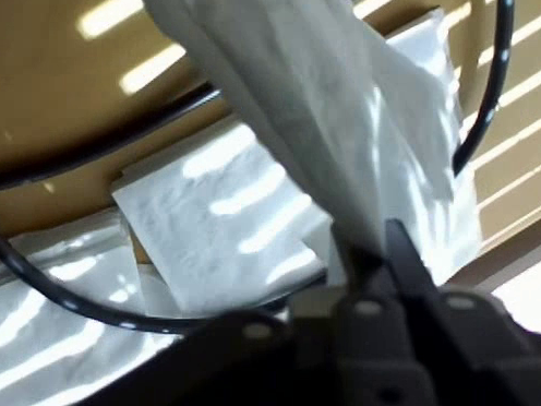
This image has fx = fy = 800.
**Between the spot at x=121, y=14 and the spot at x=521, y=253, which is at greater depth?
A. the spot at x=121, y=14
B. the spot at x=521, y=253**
B. the spot at x=521, y=253

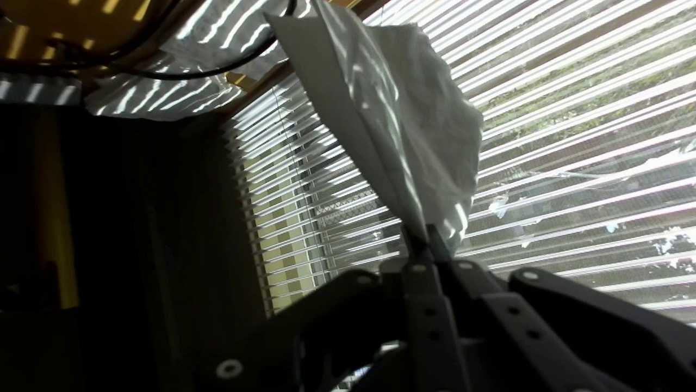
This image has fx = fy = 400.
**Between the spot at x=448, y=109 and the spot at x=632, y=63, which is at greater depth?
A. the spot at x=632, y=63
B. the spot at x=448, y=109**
A. the spot at x=632, y=63

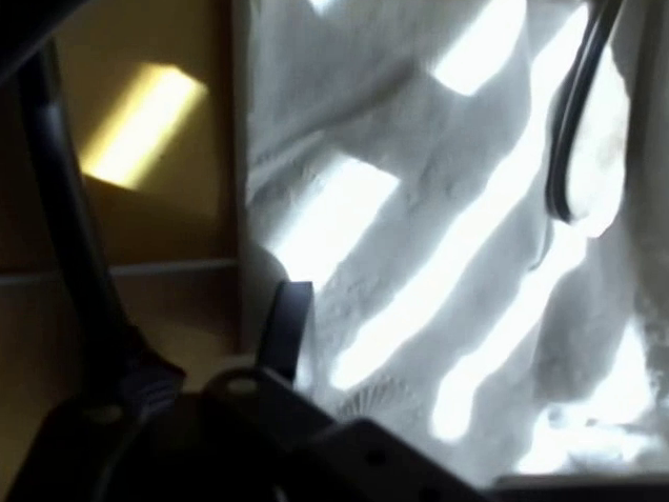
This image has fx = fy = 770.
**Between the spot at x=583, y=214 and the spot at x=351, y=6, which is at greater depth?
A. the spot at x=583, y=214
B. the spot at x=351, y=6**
A. the spot at x=583, y=214

